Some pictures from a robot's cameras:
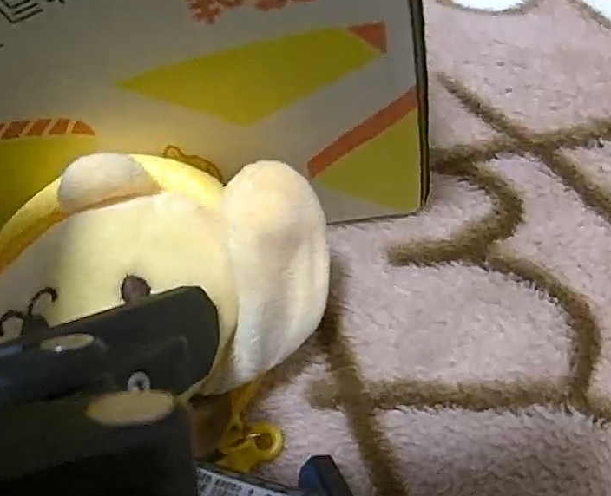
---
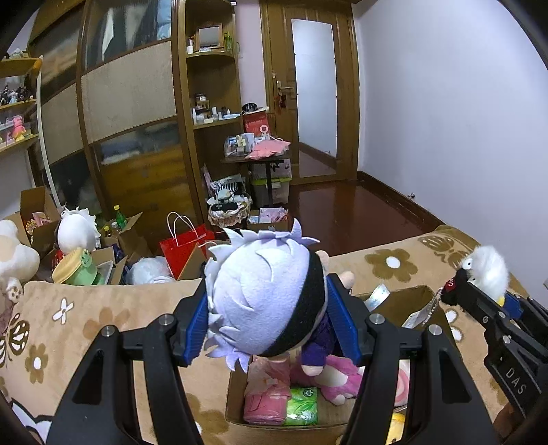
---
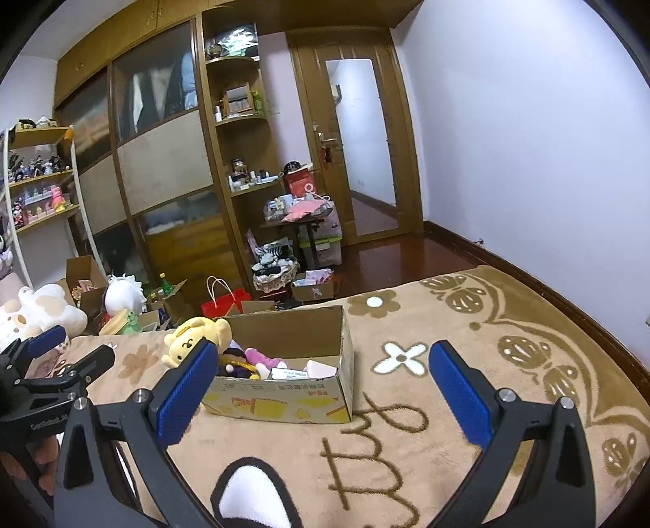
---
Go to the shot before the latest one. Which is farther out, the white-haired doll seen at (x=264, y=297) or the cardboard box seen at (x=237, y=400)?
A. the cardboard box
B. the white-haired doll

A.

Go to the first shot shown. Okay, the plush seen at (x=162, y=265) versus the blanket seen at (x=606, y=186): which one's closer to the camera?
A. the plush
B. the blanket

A.

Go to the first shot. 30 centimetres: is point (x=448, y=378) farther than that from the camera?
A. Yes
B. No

B.

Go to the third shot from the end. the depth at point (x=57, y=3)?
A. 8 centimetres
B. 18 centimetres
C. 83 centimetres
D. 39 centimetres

A.

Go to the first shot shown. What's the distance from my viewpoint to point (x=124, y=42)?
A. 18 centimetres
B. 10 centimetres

B.

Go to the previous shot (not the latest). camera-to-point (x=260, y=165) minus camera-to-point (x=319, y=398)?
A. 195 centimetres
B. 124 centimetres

B.

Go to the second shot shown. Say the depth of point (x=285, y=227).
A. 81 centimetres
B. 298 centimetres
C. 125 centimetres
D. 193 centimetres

C.

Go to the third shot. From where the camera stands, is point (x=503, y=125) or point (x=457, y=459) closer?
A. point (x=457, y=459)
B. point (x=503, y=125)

A.

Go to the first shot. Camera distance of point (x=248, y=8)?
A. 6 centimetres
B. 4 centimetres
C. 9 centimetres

C.

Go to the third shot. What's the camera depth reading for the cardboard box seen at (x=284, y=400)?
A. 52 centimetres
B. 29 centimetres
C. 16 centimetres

B.

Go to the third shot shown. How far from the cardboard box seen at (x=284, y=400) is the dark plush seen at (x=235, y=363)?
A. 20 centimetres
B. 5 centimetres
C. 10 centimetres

C.

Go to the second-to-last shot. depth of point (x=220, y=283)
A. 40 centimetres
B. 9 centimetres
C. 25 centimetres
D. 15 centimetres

B.

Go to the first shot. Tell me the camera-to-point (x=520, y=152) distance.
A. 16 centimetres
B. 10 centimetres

A.

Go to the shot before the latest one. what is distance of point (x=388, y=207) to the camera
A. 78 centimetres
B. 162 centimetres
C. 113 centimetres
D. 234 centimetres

B.

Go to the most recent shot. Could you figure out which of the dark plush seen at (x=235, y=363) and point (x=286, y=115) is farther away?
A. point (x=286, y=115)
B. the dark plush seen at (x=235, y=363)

A.

